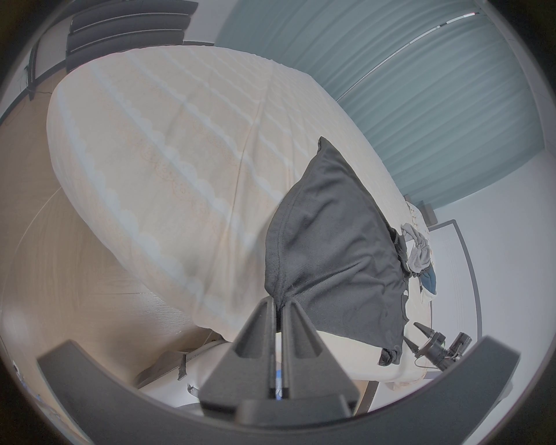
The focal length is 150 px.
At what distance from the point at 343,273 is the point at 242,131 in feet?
0.867

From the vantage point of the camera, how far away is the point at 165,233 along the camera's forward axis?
112 mm

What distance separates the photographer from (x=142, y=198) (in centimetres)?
10.6

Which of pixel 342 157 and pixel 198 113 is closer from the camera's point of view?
pixel 198 113

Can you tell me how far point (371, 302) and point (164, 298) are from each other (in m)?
0.323

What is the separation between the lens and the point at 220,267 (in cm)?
13.1

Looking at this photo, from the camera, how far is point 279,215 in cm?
17.5

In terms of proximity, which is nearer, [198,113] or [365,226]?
[198,113]

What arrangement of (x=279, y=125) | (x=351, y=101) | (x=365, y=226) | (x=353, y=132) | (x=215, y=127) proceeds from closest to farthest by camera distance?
1. (x=215, y=127)
2. (x=279, y=125)
3. (x=365, y=226)
4. (x=353, y=132)
5. (x=351, y=101)

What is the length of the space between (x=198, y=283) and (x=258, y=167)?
0.160 meters

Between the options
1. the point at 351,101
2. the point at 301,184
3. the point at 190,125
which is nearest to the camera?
the point at 190,125

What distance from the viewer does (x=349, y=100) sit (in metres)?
1.096

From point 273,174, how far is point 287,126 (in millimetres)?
156

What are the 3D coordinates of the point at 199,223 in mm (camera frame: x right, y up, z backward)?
(-74, -1, -132)

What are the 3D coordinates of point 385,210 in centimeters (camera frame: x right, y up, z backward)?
(44.1, 4.9, -53.2)

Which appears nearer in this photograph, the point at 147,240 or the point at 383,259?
the point at 147,240

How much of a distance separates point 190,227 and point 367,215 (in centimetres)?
37.9

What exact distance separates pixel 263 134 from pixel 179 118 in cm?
13.3

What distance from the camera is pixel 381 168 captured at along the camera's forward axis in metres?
0.887

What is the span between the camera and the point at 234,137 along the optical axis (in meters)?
0.191

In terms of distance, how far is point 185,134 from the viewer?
0.483 feet

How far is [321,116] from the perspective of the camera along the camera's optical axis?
0.476 meters

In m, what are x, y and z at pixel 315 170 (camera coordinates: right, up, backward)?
(0.070, 0.096, -0.265)
